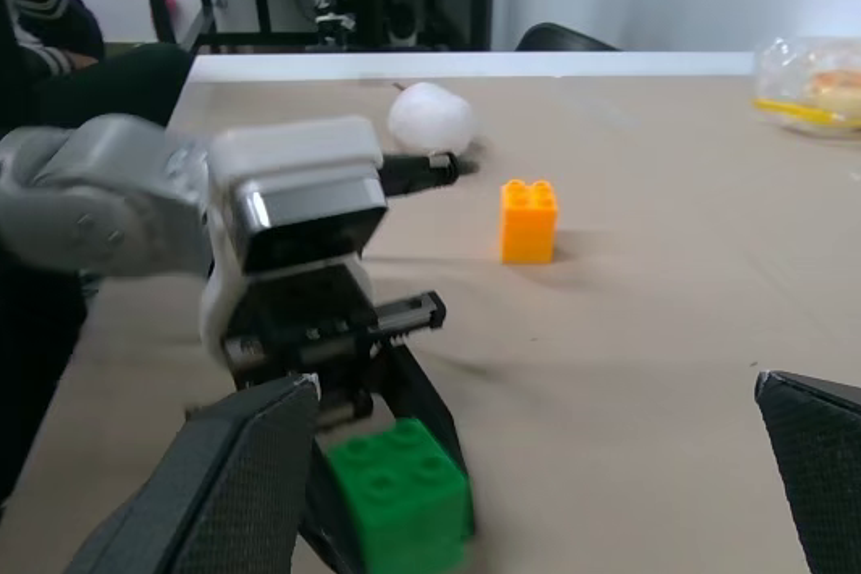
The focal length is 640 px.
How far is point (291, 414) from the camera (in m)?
0.088
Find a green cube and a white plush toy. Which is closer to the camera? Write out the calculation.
Green cube: at (406, 490), depth: about 19.4 cm
White plush toy: at (430, 118), depth: about 50.4 cm
Compare the depths: 19.4 < 50.4
Answer: green cube
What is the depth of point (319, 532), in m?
0.194
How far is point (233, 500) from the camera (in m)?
0.069
